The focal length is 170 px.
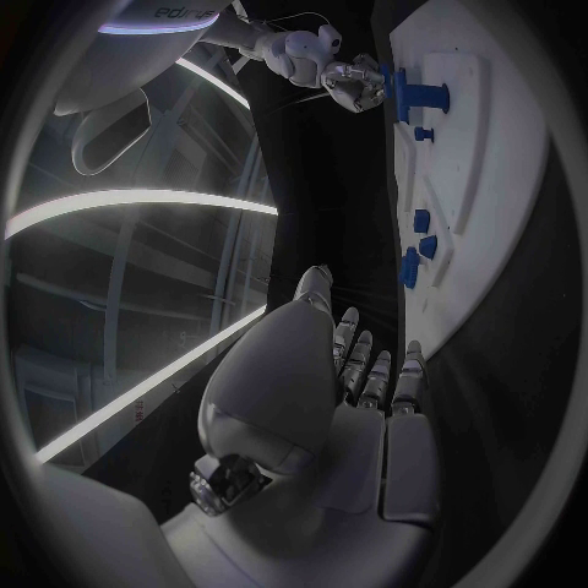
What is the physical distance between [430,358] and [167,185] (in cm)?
269.5

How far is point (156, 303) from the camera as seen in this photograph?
1642mm

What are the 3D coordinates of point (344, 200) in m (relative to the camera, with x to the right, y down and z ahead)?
(0.438, -0.683, 1.356)

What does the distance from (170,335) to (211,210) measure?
1.52 meters

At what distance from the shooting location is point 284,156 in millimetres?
1336

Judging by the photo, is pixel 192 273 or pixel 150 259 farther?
pixel 192 273

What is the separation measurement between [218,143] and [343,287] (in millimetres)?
2678

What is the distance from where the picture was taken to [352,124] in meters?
0.93

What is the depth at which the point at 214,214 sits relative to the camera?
2.15m

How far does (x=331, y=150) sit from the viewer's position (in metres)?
1.13

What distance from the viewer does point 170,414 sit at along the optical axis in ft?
2.18

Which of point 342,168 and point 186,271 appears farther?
point 186,271

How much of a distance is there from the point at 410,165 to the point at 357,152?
3.839 ft

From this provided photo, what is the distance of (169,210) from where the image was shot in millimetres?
1641

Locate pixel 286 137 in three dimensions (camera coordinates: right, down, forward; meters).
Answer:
(-0.089, -1.114, 1.208)

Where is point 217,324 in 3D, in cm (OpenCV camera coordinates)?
(-112.4, 33.3, 218.5)

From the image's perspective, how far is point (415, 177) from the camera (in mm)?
196

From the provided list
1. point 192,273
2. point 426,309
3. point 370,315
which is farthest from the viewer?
point 192,273

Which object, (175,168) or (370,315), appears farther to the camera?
(175,168)

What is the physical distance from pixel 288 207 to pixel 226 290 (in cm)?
129.7

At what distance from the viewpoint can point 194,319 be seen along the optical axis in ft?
6.79

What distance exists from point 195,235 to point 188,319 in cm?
93.3

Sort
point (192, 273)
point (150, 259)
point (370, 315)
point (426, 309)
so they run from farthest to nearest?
1. point (192, 273)
2. point (150, 259)
3. point (370, 315)
4. point (426, 309)
